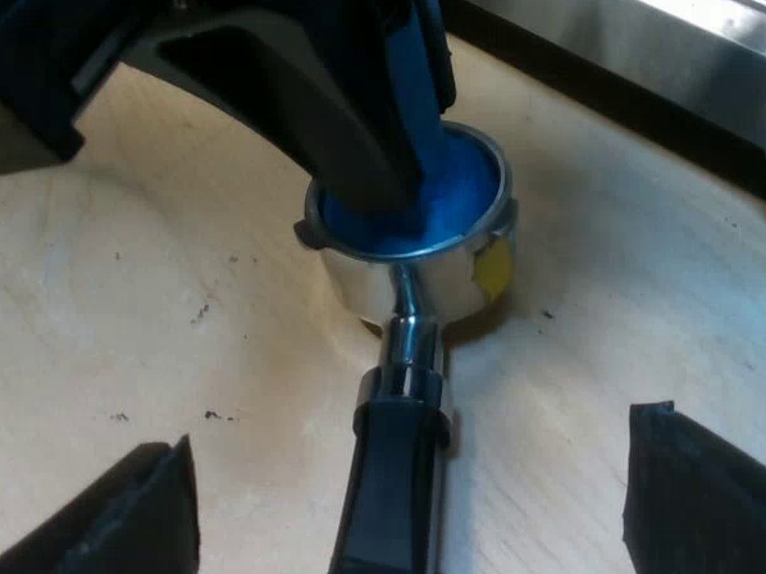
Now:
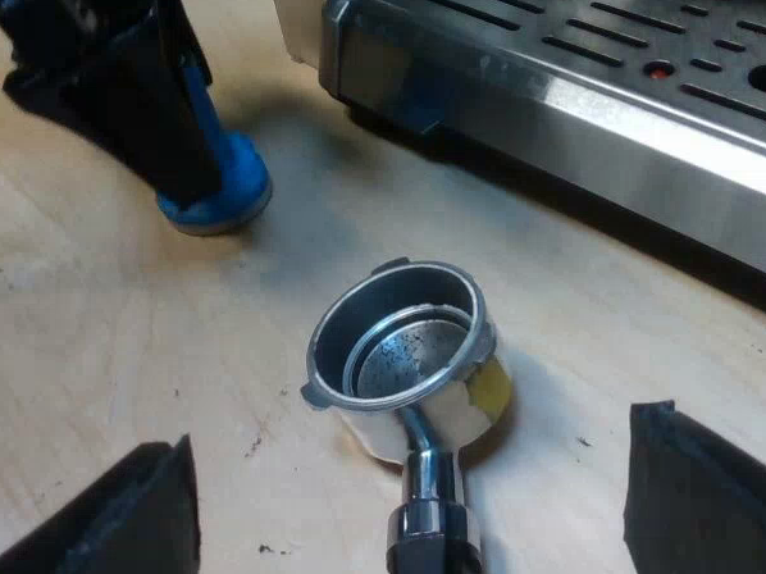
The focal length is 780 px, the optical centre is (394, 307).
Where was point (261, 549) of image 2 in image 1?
[207, 415]
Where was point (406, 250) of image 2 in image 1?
hidden
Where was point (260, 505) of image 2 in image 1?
[207, 372]
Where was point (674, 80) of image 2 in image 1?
out of view
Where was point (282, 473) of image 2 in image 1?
[231, 341]
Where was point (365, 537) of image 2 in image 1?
[318, 405]
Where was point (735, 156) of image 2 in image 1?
[727, 12]
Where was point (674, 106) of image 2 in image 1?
out of view
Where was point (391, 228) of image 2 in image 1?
hidden
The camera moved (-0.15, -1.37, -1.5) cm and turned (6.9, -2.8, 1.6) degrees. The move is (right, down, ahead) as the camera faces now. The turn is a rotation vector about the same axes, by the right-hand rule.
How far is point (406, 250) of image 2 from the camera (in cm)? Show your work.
Match in image 1: hidden, so can't triangulate
Depth by eye ≈ 32.3 cm
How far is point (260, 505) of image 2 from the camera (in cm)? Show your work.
Match in image 1: (207, 372)
Lens distortion: small
Corrected for the turn = (207, 372) rotated by (-6.9, 2.8, -1.6) degrees = (247, 472)
Shift in y = 472 − 505 = -33 px
Pixels from centre = 472 − 307 = 165 px
Depth = (focal length × move down − pixels from centre × move ahead) / shift = (780 × (-1.37) − 165 × (-1.5)) / (-33) = (-1068.6 − (-247.5)) / (-33) = -821.1 / (-33) = 24.9 cm
